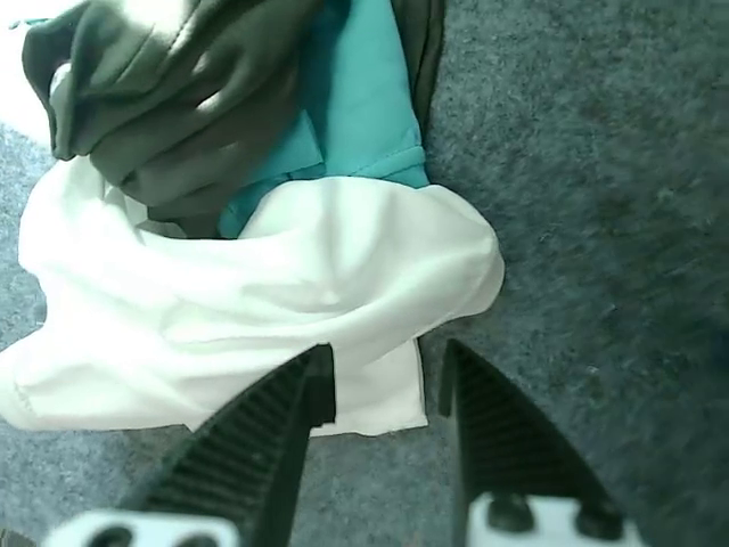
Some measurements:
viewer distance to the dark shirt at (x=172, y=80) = 0.165 metres
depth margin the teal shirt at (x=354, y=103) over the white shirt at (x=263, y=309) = 0.043 metres
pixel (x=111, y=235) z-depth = 0.200 metres
